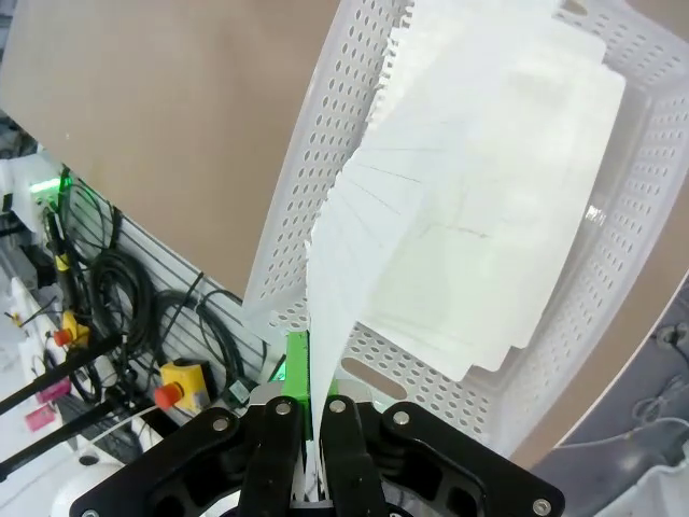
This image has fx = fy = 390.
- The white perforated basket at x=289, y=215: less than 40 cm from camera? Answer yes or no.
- yes
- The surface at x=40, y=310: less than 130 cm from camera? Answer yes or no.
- yes
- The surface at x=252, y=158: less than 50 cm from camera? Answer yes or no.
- yes
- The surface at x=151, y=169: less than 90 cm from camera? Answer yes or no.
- yes
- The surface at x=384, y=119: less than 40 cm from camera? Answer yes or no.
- yes
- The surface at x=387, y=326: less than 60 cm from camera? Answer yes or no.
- yes
